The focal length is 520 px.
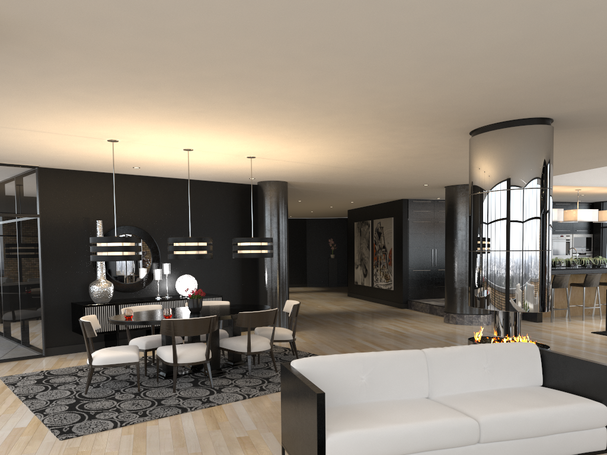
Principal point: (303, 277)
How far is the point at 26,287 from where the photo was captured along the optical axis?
7.42 meters

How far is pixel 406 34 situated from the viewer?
2962mm

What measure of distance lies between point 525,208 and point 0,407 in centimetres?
544

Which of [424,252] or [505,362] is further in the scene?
[424,252]

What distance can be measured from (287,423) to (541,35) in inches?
111

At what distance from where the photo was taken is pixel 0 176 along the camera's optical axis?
716 centimetres

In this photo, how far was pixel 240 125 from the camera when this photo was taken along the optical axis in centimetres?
510

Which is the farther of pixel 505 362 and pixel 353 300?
pixel 353 300

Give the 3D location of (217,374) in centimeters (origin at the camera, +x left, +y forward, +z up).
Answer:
(102, 626, -115)

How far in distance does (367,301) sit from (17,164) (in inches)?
387

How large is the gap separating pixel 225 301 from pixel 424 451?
4.72 meters

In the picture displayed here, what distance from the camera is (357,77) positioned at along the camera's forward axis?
3.70 meters

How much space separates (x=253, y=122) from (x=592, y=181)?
28.1 ft

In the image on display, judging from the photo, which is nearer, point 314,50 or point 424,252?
point 314,50

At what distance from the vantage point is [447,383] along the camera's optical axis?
3.69m

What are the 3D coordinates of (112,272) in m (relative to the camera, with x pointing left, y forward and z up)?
(2.97, 8.16, 0.08)

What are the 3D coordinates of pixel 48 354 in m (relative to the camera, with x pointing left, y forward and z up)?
(3.70, 7.61, -1.12)

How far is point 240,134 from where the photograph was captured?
5489 mm

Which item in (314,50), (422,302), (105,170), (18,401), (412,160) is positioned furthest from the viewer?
(422,302)

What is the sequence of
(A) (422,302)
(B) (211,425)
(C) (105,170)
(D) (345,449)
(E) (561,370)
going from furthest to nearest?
(A) (422,302)
(C) (105,170)
(B) (211,425)
(E) (561,370)
(D) (345,449)

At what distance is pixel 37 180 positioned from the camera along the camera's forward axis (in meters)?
7.43

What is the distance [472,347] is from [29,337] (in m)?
6.31

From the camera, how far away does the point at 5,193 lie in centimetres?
721
